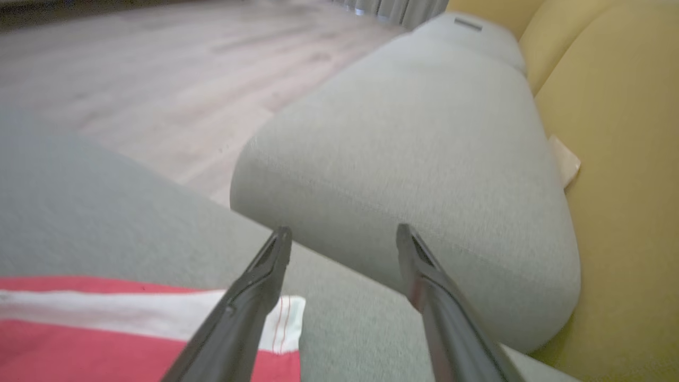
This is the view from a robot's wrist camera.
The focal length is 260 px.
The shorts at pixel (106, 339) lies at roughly 0.146 m from the camera.
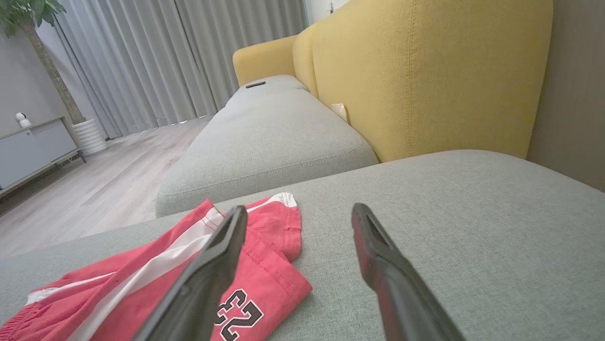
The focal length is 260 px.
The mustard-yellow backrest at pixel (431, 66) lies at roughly 0.483 m from the camera.
